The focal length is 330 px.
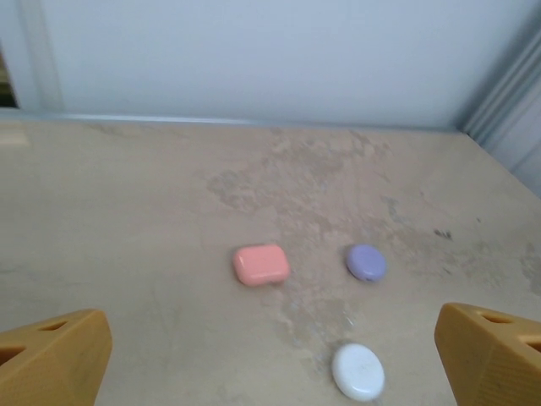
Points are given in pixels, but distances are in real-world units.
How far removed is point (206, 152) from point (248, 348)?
0.297 metres

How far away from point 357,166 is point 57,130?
1.539ft

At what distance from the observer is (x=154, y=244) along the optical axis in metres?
0.368

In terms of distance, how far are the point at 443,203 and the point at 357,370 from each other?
0.376m

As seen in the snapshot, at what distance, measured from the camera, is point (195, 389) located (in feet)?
0.914

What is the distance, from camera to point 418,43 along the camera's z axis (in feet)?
2.231

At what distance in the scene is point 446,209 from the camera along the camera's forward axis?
1.828 feet

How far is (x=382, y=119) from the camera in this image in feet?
2.681

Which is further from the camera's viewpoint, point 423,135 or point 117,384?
point 423,135

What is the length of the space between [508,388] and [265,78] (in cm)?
64.2

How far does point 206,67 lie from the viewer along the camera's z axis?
0.591m

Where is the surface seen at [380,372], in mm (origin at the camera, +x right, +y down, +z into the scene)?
(106, 159, 308)

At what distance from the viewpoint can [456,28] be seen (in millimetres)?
680

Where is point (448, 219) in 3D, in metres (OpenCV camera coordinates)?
(0.296, 0.027, 0.538)

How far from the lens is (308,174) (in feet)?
1.736

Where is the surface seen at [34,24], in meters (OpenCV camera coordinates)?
(-0.335, -0.256, 0.470)

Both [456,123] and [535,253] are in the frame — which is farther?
[456,123]

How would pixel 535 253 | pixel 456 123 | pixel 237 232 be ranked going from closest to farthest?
pixel 237 232 → pixel 535 253 → pixel 456 123

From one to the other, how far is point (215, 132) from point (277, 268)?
0.920 ft

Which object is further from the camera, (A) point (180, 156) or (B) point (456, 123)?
(B) point (456, 123)

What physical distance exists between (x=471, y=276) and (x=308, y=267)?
244 mm

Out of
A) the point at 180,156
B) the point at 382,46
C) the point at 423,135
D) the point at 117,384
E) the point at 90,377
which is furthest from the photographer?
the point at 423,135

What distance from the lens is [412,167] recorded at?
0.625 meters
